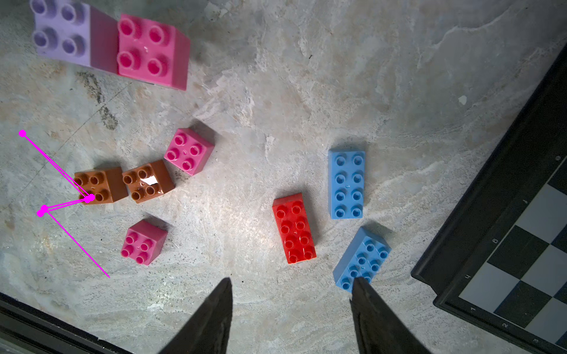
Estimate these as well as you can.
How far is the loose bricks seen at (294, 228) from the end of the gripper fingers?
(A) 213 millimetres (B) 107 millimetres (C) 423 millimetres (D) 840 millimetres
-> B
